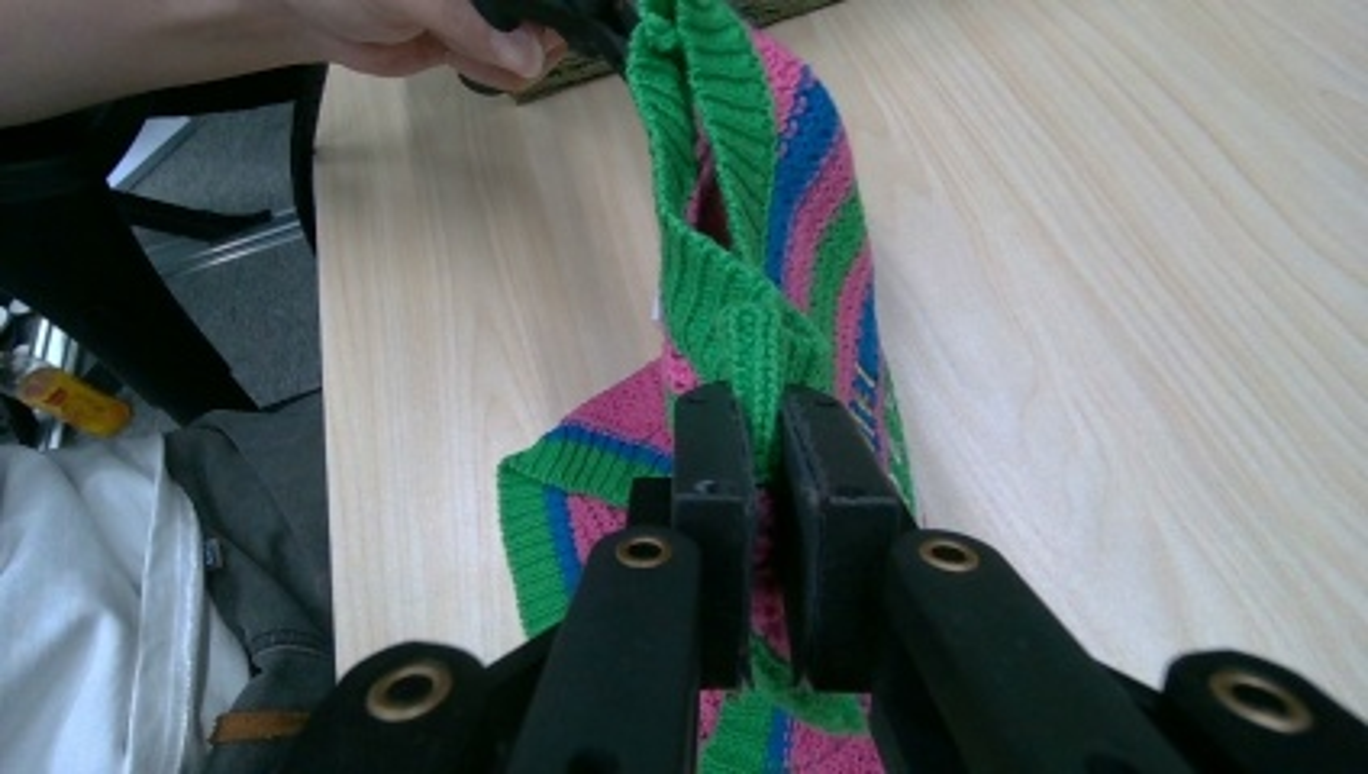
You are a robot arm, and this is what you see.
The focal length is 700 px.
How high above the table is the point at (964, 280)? 0.0 cm
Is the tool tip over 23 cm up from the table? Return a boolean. false
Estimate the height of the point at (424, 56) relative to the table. 7.2 cm
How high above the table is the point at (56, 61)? 8.6 cm
